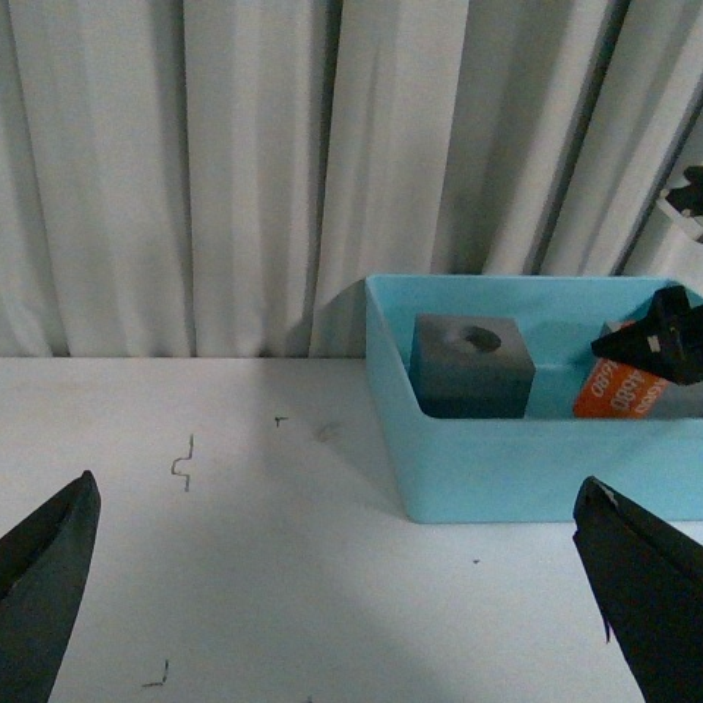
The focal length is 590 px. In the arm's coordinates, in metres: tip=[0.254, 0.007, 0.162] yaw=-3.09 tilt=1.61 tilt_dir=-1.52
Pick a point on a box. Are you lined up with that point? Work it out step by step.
Box: pixel (463, 469)
Where the gripper would land if it went straight down: below the image
Offset right in the image ≈ 0.128 m
Offset up in the image ≈ 0.236 m
Image right, in the arm's axes = (cos(yaw), sin(yaw)) = (cos(-3.09), sin(-3.09)) = (-0.999, -0.052)
Image up, in the arm's axes = (-sin(yaw), cos(yaw)) = (0.052, -0.999)
Move = offset right × image right + offset up × image up = 0.128 × (-0.999, -0.052) + 0.236 × (0.052, -0.999) = (-0.116, -0.242) m
Target = tip + move = (0.254, 0.007) + (-0.116, -0.242) = (0.138, -0.235) m
Length of the move = √((-0.116)² + (-0.242)²) = 0.268 m
Lined up (within 0.02 m)? 0.268 ≥ 0.02, so no
